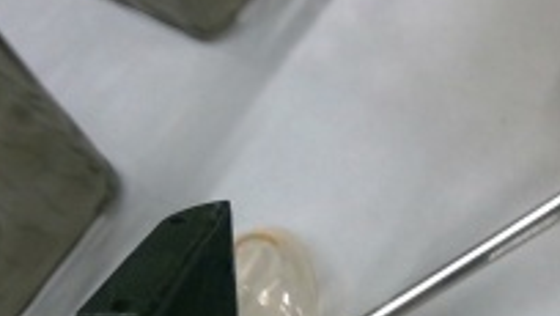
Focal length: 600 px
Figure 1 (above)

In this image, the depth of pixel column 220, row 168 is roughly 19.5 centimeters.
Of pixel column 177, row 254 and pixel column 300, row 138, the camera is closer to pixel column 177, row 254.
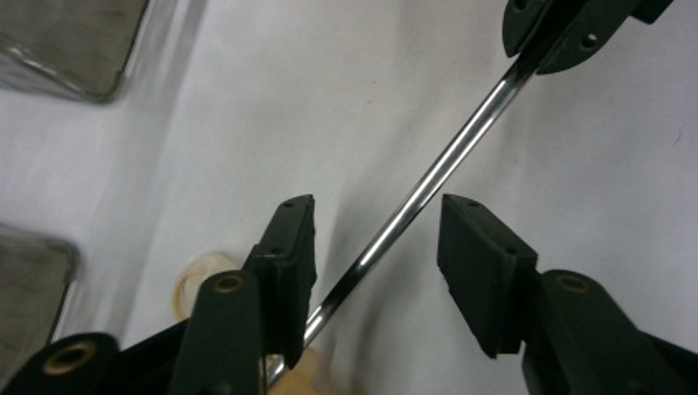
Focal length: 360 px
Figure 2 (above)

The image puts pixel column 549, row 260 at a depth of 11.9 centimeters.
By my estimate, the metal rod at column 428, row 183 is 9.2 centimeters from the camera.
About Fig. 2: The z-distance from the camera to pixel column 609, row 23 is 7.6 centimeters.
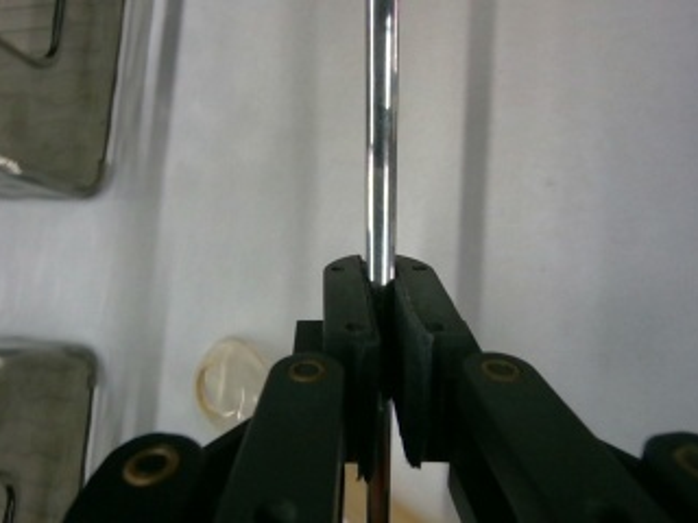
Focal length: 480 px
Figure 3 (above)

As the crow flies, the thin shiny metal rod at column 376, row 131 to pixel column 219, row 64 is 10.9 centimeters.
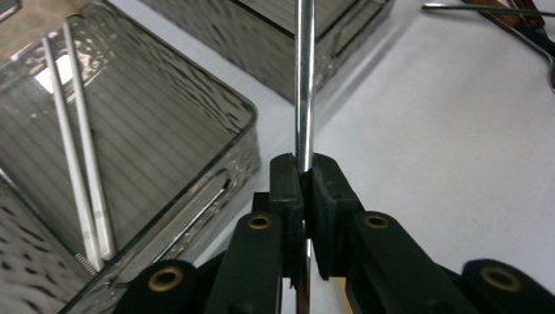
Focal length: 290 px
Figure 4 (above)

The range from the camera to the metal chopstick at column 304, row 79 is 9.0 centimeters.
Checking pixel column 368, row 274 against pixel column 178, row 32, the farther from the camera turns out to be pixel column 178, row 32.
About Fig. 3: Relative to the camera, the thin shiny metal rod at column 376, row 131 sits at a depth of 9.0 centimeters.
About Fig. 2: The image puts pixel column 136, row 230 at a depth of 13.4 centimeters.
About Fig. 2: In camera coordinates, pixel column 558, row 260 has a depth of 11.9 centimeters.
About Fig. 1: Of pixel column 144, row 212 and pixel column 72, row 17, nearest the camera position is pixel column 144, row 212.
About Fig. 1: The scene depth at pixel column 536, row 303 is 15.6 centimeters.
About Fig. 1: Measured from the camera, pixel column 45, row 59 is 22.9 centimeters away.
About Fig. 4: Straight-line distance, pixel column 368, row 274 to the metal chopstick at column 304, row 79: 5.9 centimeters.
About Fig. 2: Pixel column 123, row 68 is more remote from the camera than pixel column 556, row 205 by 2.3 centimeters.
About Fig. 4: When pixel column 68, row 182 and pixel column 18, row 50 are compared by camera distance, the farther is pixel column 18, row 50.
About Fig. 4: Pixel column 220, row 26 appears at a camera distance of 22.7 centimeters.
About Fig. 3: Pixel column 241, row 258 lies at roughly 16.2 centimeters from the camera.
